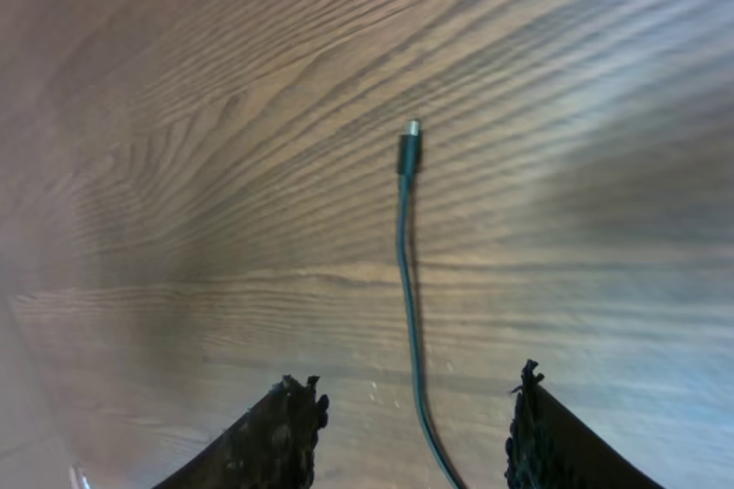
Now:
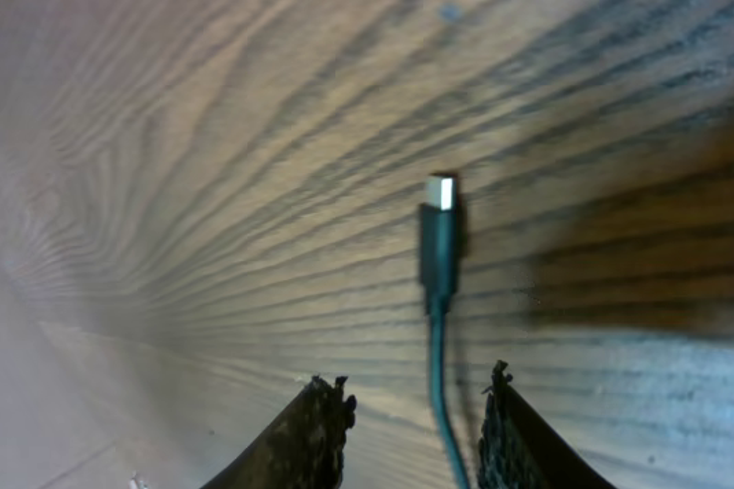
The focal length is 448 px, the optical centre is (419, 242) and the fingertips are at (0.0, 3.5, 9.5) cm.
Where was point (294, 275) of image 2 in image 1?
[318, 191]
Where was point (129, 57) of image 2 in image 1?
[232, 58]
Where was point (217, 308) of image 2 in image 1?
[249, 229]
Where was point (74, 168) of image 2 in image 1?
[144, 135]
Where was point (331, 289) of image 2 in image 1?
[342, 196]
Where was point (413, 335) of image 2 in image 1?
[389, 216]
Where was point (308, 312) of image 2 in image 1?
[322, 217]
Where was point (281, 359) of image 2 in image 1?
[293, 260]
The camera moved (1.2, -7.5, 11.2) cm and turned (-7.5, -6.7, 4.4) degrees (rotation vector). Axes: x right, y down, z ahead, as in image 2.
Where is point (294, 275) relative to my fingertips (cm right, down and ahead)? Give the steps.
Same point in image 1: (318, 191)
Lens distortion: small
With the camera's turn undone = (318, 191) rotated by (7.5, 6.7, -4.4) degrees = (364, 138)
Parallax in y = 138 − 275 = -137 px
Pixels from centre = 138 − 242 = -104 px
Depth = (focal length × move down − pixels from centre × move ahead) / parallax = (448 × (-7.5) − (-104) × 11.2) / (-137) = (-3360 − (-1164.8)) / (-137) = -2195.2 / (-137) = 16.0 cm
Right of the camera = (x − centre x) × depth / focal length = (294 − 419) × 16.0 / 448 = -4.5 cm
Down from the camera = (y − centre y) × depth / focal length = (275 − 242) × 16.0 / 448 = 1.2 cm
Offset = (right, down, depth) − fingertips = (-4.5, 1.2, 16.0) − (0.0, 3.5, 9.5) = (-4.5, -2.3, 6.5) cm
Between the fingers? no
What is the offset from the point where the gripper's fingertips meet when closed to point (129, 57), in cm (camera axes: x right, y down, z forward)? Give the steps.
Same point in image 1: (232, 58)
Lens distortion: small
With the camera's turn undone = (232, 58) rotated by (7.5, 6.7, -4.4) degrees = (266, 9)
Parallax in x = 266 − 129 = 137 px
Pixels from centre = 266 − 419 = -153 px
Depth = (focal length × move right − pixels from centre × move ahead) / parallax = (448 × 1.2 − (-153) × 11.2) / 137 = (537.6 − (-1713.6)) / 137 = 2251.2 / 137 = 16.4 cm
Right of the camera ≈ -10.8 cm
Down from the camera ≈ -6.9 cm
Offset = (right, down, depth) − fingertips = (-10.8, -6.9, 16.4) − (0.0, 3.5, 9.5) = (-10.8, -10.4, 6.9) cm
Between the fingers? no
